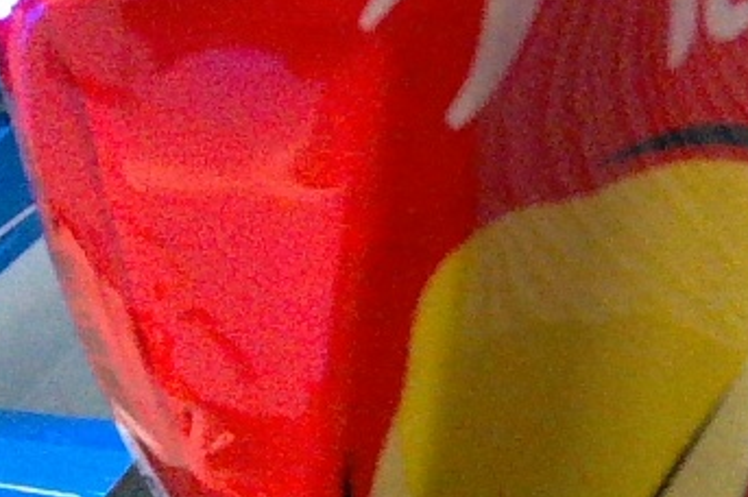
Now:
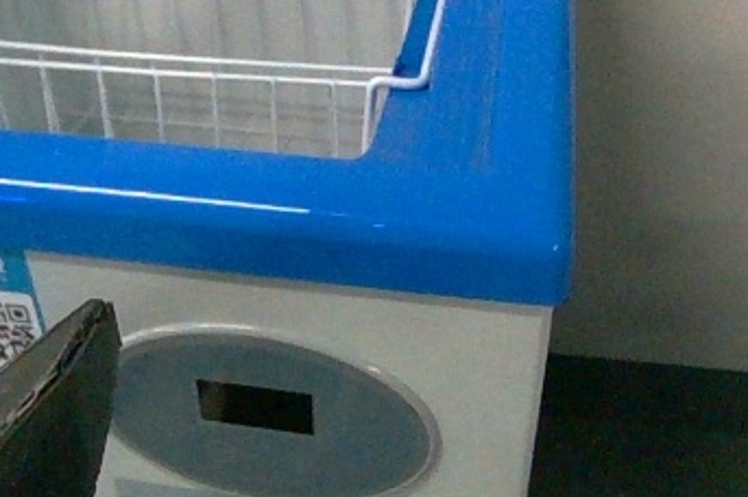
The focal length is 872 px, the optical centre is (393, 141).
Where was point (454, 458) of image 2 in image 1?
out of view
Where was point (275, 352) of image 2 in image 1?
out of view
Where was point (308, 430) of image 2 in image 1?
out of view
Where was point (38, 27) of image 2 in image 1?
hidden
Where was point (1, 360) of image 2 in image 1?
out of view
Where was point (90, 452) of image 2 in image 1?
on the gripper
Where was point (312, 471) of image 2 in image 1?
out of view
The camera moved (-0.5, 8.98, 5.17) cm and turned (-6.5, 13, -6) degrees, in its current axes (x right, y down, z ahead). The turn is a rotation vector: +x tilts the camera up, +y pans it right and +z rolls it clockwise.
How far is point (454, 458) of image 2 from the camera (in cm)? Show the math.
Same point in image 1: out of view, so can't triangulate
Depth ≈ 26.5 cm
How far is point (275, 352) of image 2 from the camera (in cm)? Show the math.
Same point in image 1: out of view, so can't triangulate
Depth ≈ 24.9 cm
